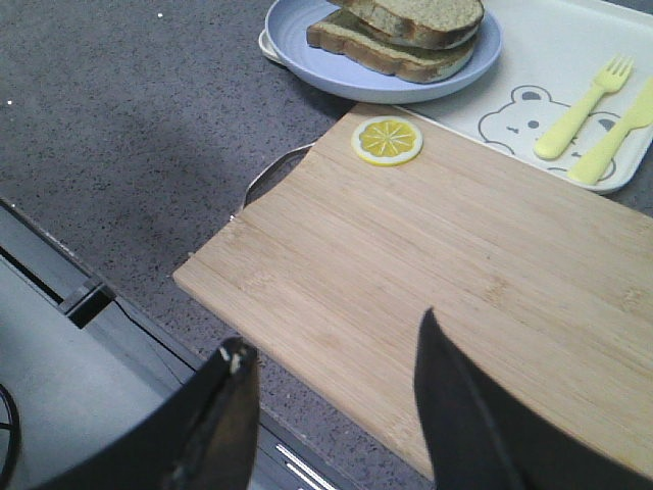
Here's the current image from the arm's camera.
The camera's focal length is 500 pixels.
The yellow lemon slice lies roughly 12.7 in from the fingertips.
Between the cutting board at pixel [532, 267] and the bread at pixel [341, 35], my fingertips are closest to the cutting board.
